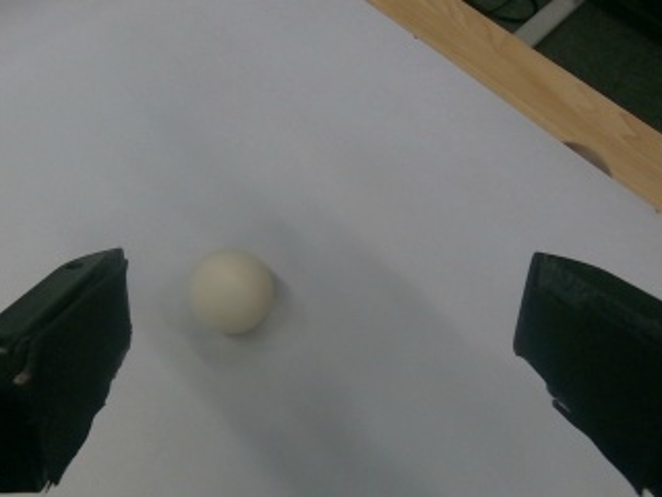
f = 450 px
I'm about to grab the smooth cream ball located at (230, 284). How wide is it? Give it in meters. 0.038
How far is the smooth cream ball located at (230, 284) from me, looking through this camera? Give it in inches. 7.8
